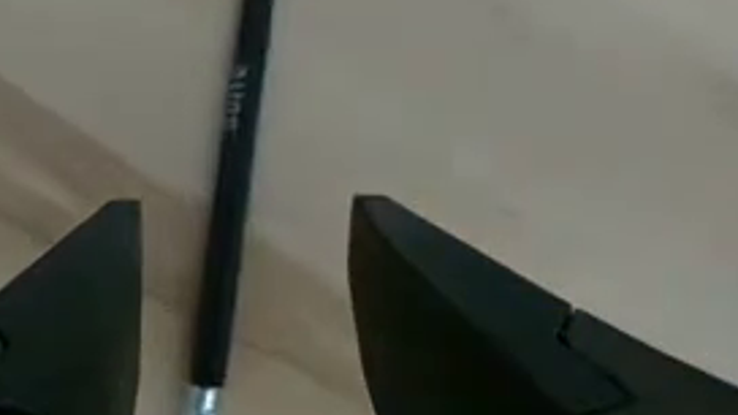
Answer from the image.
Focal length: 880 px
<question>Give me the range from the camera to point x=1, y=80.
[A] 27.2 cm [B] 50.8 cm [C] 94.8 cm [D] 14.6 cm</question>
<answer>[D]</answer>
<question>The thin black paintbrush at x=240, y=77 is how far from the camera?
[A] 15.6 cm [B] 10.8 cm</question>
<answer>[A]</answer>
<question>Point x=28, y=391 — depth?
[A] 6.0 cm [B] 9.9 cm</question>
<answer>[A]</answer>
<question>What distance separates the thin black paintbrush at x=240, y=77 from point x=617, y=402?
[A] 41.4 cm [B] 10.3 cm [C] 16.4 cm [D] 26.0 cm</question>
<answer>[B]</answer>
